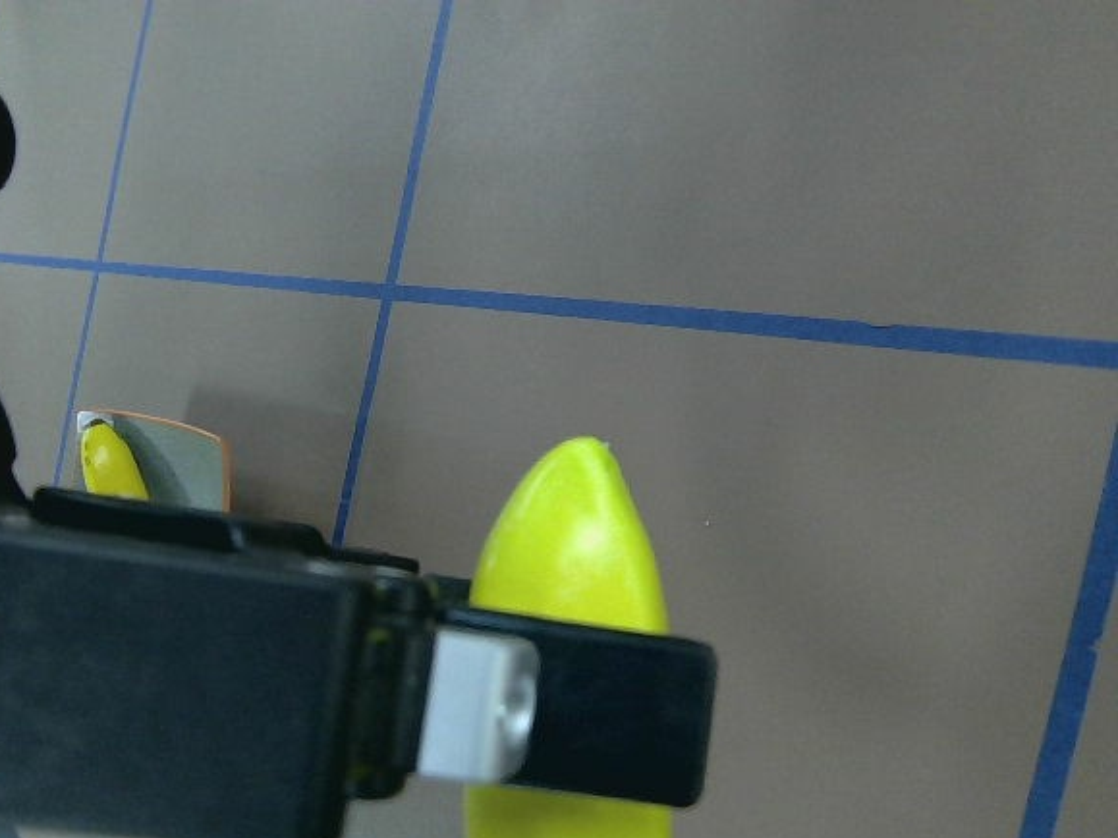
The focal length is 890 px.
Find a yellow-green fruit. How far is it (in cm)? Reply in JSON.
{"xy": [111, 472], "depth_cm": 63.3}
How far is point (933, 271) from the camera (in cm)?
36.3
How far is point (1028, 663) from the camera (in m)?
0.33
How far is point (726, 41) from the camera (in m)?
0.43
